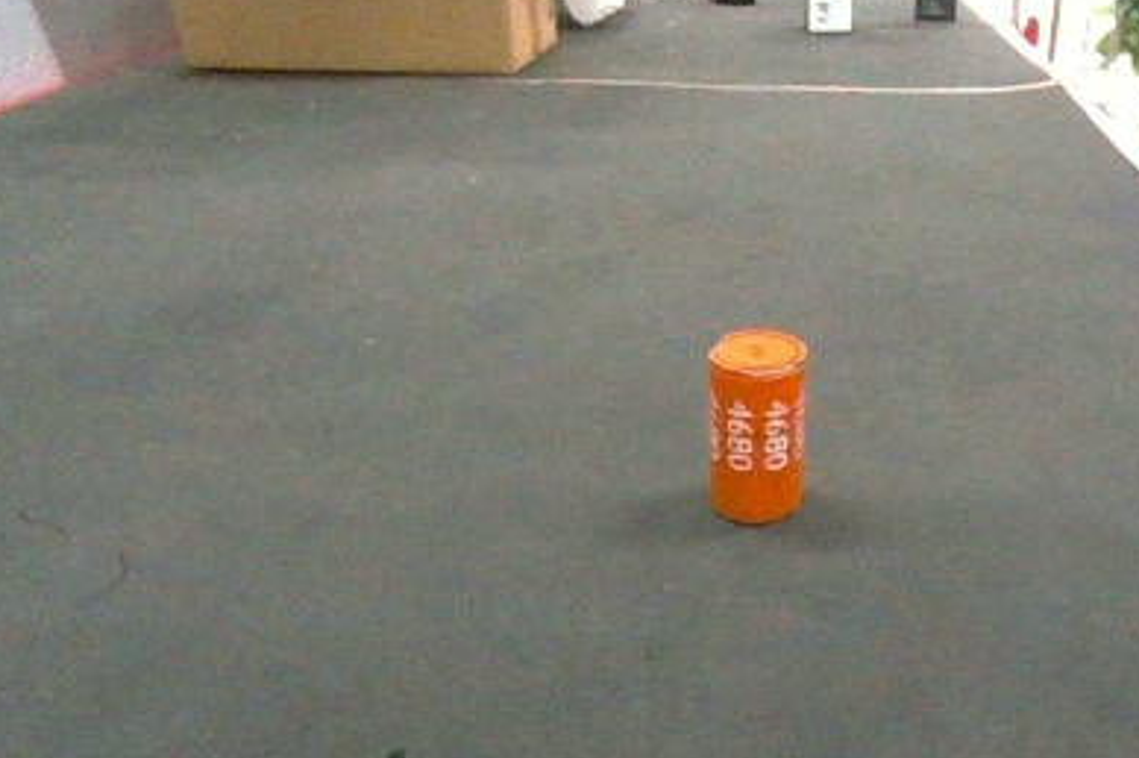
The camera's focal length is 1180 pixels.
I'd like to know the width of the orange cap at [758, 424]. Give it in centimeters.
Roughly 4.2 cm.
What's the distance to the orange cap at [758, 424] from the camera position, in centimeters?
Roughly 52.8 cm.
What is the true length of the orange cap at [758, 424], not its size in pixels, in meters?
Roughly 0.090 m.
